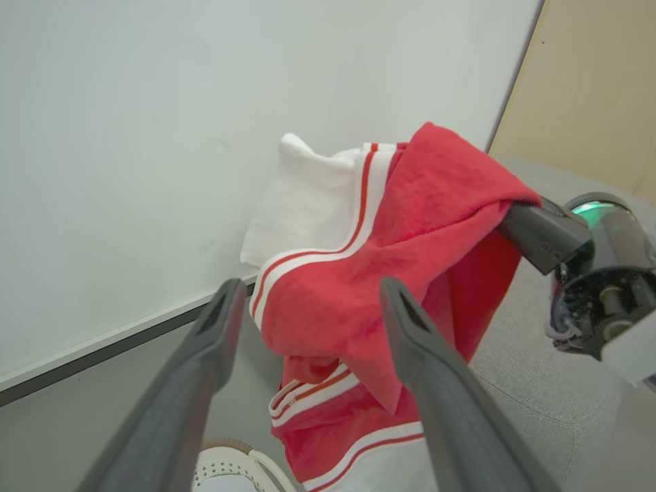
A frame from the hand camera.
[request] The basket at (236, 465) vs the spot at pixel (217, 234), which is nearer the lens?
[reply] The basket at (236, 465)
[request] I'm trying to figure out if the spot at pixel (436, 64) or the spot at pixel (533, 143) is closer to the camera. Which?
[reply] The spot at pixel (436, 64)
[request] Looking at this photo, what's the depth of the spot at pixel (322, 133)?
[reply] 876 mm
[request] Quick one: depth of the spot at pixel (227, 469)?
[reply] 475 mm
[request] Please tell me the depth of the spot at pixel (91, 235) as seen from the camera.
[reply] 572 mm
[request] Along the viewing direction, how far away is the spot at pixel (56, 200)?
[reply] 510 mm
